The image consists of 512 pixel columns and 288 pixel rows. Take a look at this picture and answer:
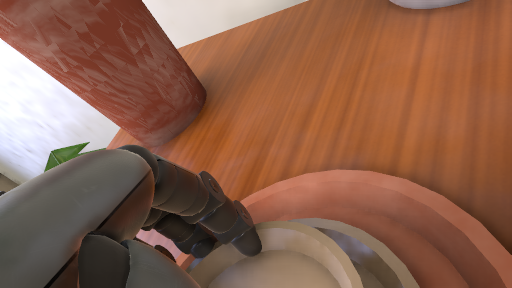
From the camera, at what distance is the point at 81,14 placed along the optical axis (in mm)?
319

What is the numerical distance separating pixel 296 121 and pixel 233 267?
5.69 inches

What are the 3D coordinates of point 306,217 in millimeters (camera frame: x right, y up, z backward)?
(30, -43, -236)

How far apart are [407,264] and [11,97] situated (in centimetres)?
121.4

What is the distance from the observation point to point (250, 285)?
0.612 ft

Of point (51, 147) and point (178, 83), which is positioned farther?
point (51, 147)

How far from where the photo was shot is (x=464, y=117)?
0.744 ft

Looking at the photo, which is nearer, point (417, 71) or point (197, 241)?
point (197, 241)

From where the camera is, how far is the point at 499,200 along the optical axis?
0.186 meters

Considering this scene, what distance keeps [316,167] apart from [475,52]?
0.125 metres

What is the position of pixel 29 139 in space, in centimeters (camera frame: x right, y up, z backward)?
(-76.0, 1.5, -133.7)

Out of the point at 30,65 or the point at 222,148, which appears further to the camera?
the point at 30,65

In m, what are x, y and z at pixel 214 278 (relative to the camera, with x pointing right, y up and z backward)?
(-0.021, -0.068, -0.201)

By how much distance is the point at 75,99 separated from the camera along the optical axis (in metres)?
0.985

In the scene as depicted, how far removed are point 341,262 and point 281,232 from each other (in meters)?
0.037

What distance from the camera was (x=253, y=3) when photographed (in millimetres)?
558

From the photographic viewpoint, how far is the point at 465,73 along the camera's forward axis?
0.248 meters

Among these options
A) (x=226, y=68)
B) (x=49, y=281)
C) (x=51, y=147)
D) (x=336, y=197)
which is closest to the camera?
(x=49, y=281)

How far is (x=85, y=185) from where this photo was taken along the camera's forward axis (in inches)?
3.70

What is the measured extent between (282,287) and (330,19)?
0.289 metres

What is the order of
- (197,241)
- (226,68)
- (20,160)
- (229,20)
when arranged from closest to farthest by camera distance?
(197,241)
(226,68)
(229,20)
(20,160)

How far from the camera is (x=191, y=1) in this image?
59.7cm

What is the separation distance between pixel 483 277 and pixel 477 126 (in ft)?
0.303
